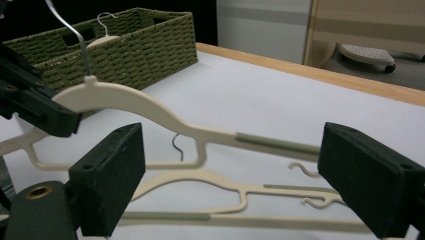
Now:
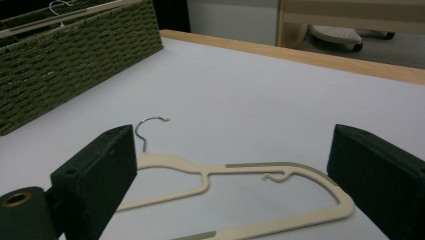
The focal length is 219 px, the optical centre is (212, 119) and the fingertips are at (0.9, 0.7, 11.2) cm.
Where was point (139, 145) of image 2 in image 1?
[177, 156]
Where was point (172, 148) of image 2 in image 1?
[209, 162]
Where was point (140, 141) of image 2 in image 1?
[178, 152]
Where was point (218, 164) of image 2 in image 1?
[255, 183]
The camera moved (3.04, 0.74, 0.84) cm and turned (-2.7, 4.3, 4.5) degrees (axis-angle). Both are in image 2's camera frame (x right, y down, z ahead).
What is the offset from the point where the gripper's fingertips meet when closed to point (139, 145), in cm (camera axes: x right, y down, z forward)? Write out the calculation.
Match in image 1: (177, 156)
Lens distortion: small
Without the rotation = (177, 156) rotated by (2.7, -4.3, -4.5) degrees = (163, 149)
Parallax in x = 163 - 139 = 24 px
Pixels from centre = 163 - 212 = -49 px
Depth = (focal length * move right - pixels from centre * move ahead) / parallax = (219 * 3.04 - (-49) * 0.84) / 24 = (665.76 - (-41.16)) / 24 = 706.92 / 24 = 29.5 cm
Right of the camera = (x - centre x) * depth / focal length = (139 - 212) * 29.5 / 219 = -9.8 cm
Down from the camera = (y - centre y) * depth / focal length = (145 - 119) * 29.5 / 219 = 3.5 cm
From the fingertips = (right, down, depth) - fingertips = (-9.8, 3.5, 29.5) - (0.9, 0.7, 11.2) = (-10.7, 2.8, 18.3) cm
Between the fingers? no
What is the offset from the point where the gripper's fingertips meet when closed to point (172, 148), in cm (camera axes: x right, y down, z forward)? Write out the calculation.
Match in image 1: (209, 162)
Lens distortion: small
Without the rotation = (209, 162) rotated by (2.7, -4.3, -4.5) degrees = (196, 152)
Parallax in x = 196 - 172 = 24 px
Pixels from centre = 196 - 212 = -16 px
Depth = (focal length * move right - pixels from centre * move ahead) / parallax = (219 * 3.04 - (-16) * 0.84) / 24 = (665.76 - (-13.44)) / 24 = 679.2 / 24 = 28.3 cm
Right of the camera = (x - centre x) * depth / focal length = (172 - 212) * 28.3 / 219 = -5.2 cm
Down from the camera = (y - centre y) * depth / focal length = (148 - 119) * 28.3 / 219 = 3.7 cm
From the fingertips = (right, down, depth) - fingertips = (-5.2, 3.7, 28.3) - (0.9, 0.7, 11.2) = (-6.1, 3.0, 17.1) cm
Between the fingers? no
